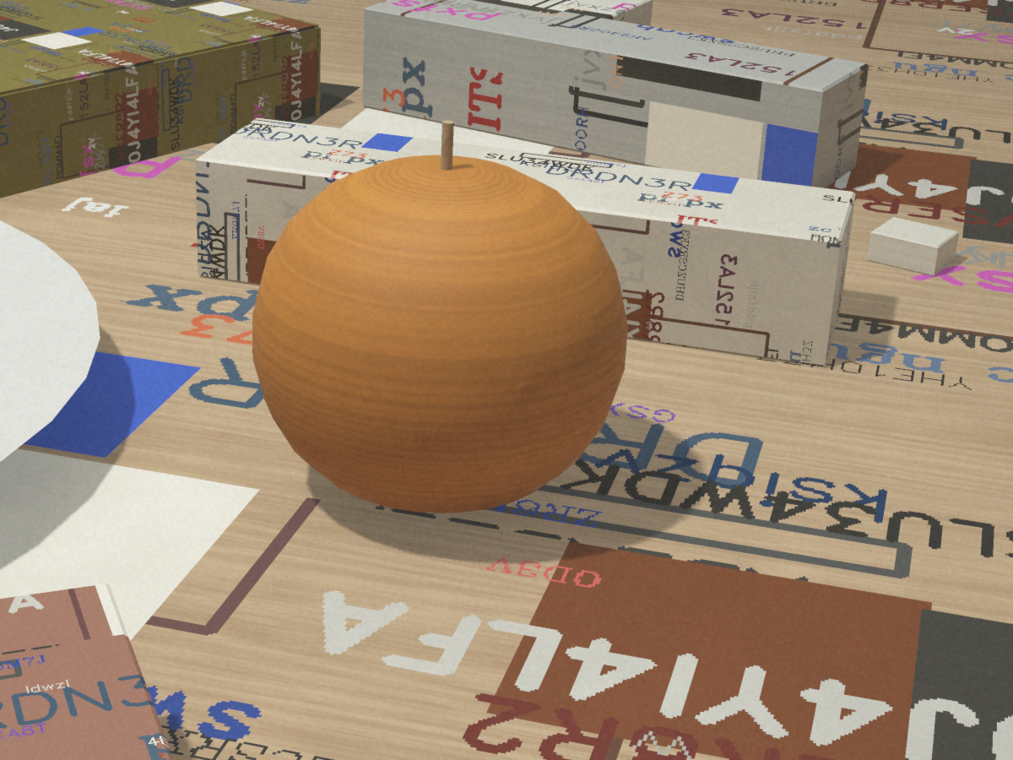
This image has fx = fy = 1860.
The vector from point x=85, y=698 to the box at pixel x=616, y=89 has a length of 411 millimetres.
The z-distance from the camera to the block at pixel x=912, y=246 is 572 millimetres.
Looking through the camera, the box at pixel x=616, y=89 is about 657 millimetres away.
Measured from the camera, the closer of point x=429, y=342 and point x=16, y=643 is point x=16, y=643.
From where the picture was taken, point x=85, y=698 is about 290 millimetres away.
